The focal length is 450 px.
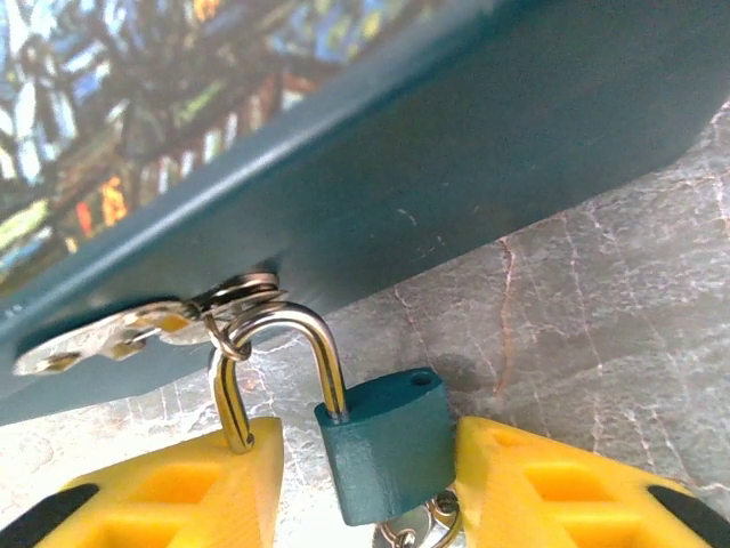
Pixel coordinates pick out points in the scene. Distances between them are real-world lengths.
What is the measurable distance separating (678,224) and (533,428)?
48 millimetres

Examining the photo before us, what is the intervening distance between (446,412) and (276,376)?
0.049m

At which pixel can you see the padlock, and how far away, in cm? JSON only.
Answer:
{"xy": [386, 440], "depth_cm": 8.1}

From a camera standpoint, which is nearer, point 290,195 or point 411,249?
point 290,195

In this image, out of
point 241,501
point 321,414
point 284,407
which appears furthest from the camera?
point 284,407

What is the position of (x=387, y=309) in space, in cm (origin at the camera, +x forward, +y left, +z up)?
(10.6, -0.4, -0.9)

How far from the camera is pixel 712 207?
0.081 metres

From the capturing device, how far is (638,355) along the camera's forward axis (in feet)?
0.276

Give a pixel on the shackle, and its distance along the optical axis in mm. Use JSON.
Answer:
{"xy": [285, 320], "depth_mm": 71}

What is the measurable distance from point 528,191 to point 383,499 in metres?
0.060

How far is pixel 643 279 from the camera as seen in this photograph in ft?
0.277

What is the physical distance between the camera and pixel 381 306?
10.6cm

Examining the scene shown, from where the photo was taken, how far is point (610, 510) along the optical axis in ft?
0.192

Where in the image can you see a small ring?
(240, 351)

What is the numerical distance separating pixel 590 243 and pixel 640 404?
3.2 cm

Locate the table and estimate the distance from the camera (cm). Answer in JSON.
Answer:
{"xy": [593, 285], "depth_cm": 8.8}

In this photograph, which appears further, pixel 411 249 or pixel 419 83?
pixel 411 249

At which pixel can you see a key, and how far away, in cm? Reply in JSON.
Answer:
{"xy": [446, 504], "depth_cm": 9.7}

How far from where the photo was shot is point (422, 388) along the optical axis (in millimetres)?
88

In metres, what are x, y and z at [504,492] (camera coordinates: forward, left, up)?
(0.064, -0.020, -0.032)

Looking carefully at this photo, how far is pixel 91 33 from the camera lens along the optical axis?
0.038 meters

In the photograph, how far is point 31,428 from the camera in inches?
6.25
